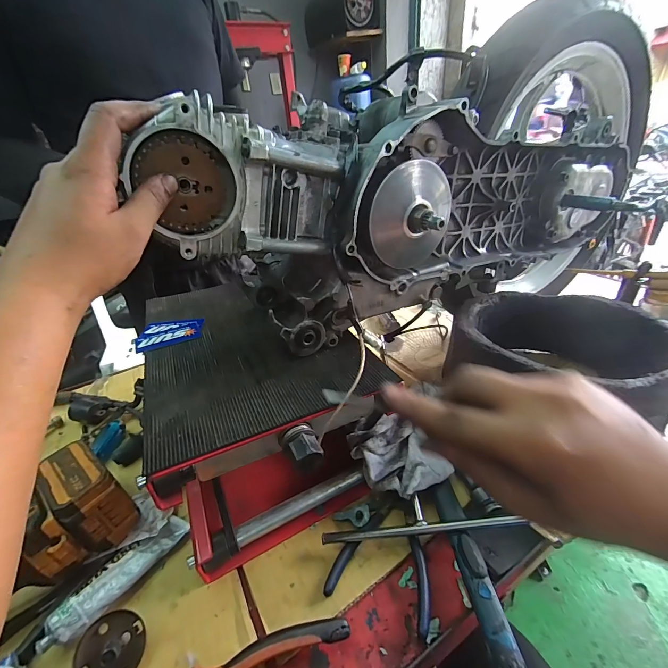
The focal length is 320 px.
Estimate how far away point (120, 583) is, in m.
0.30
